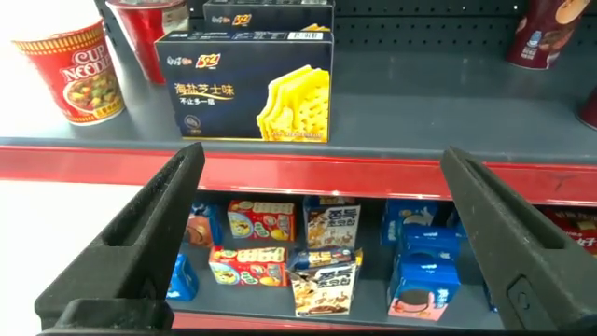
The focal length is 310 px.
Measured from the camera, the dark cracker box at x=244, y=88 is 29 cm away.
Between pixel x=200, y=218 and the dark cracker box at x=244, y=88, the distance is 45 cm.
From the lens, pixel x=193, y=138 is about 33 cm away.
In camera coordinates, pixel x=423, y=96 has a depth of 40 cm.
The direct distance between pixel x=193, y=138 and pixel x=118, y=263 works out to 28 cm.
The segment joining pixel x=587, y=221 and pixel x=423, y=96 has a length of 50 cm.
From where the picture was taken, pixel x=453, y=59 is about 49 cm away.
